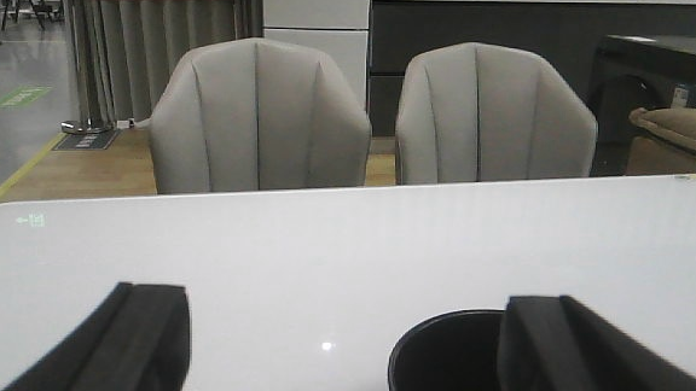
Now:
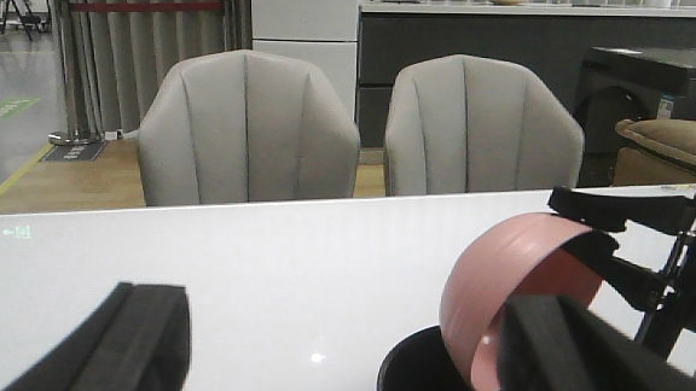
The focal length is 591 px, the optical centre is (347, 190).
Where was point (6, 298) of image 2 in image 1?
[21, 284]
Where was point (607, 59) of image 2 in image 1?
[621, 47]
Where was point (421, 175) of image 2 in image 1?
[432, 164]
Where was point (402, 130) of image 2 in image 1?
[413, 119]
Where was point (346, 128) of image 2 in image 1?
[357, 117]
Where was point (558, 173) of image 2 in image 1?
[571, 162]
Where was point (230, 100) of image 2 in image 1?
[241, 89]
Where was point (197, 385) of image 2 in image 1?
[209, 371]
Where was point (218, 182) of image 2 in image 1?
[229, 171]
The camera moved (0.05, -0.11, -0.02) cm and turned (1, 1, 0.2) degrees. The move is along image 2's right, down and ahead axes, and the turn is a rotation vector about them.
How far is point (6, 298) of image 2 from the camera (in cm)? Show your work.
Match in image 1: (21, 284)
Lens distortion: small
Without the rotation = (21, 284) rotated by (-1, -1, -0.2) degrees = (7, 297)
Shift in x = 7 - 6 = 1 px, too small to triangulate
Depth by eye ≈ 63.4 cm
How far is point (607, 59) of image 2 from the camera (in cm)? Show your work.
Match in image 1: (621, 47)
Lens distortion: small
Without the rotation = (621, 47) rotated by (-1, -1, -0.2) degrees = (607, 58)
Shift in y = 58 - 59 = -1 px, too small to triangulate
Depth by eye ≈ 211.3 cm
